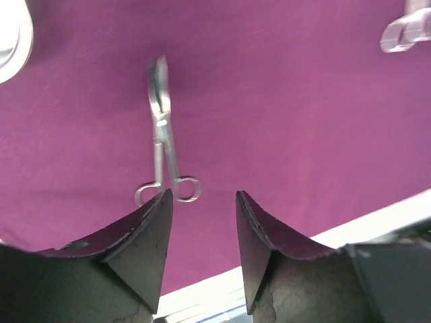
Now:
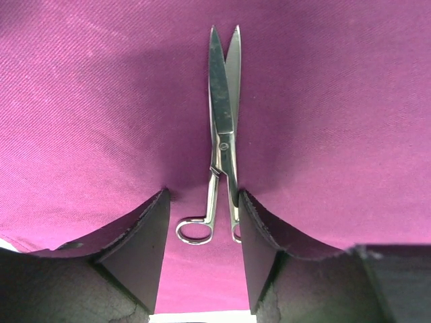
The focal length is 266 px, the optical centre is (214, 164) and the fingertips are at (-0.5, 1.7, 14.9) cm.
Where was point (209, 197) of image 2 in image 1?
[156, 163]
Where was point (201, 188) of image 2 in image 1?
[150, 157]
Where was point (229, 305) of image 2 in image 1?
[183, 281]
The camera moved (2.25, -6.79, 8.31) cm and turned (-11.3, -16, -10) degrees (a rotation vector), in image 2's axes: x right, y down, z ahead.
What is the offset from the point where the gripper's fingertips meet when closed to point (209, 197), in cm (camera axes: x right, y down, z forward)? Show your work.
Same point in image 1: (156, 163)
Lens distortion: small
Corrected for the turn = (156, 163) rotated by (11.3, 16, 10) degrees = (236, 107)
Shift in y = 107 − 197 = -90 px
Pixels from centre = 107 − 164 = -57 px
Depth = (focal length × move down − pixels from centre × move ahead) / shift = (266 × (-6.79) − (-57) × 8.31) / (-90) = (-1806.14 − (-473.67)) / (-90) = -1332.47 / (-90) = 14.8 cm
Right of the camera = (x − centre x) × depth / focal length = (209 − 214) × 14.8 / 266 = -0.3 cm
Down from the camera = (y − centre y) × depth / focal length = (197 − 164) × 14.8 / 266 = 1.8 cm
Offset = (right, down, depth) − fingertips = (-0.3, 1.8, 14.8) − (-0.5, 1.7, 14.9) = (0.2, 0.1, -0.1) cm
Would the fingertips close on that exact spot? yes
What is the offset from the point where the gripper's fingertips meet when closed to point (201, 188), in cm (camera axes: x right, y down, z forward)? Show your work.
Same point in image 1: (150, 157)
Lens distortion: small
Corrected for the turn = (150, 157) rotated by (11.3, 16, 10) degrees = (231, 100)
Shift in y = 100 − 188 = -88 px
Pixels from centre = 100 − 164 = -64 px
Depth = (focal length × move down − pixels from centre × move ahead) / shift = (266 × (-6.79) − (-64) × 8.31) / (-88) = (-1806.14 − (-531.84)) / (-88) = -1274.3 / (-88) = 14.5 cm
Right of the camera = (x − centre x) × depth / focal length = (201 − 214) × 14.5 / 266 = -0.7 cm
Down from the camera = (y − centre y) × depth / focal length = (188 − 164) × 14.5 / 266 = 1.3 cm
Offset = (right, down, depth) − fingertips = (-0.7, 1.3, 14.5) − (-0.5, 1.7, 14.9) = (-0.2, -0.4, -0.4) cm
Would the fingertips close on that exact spot? yes
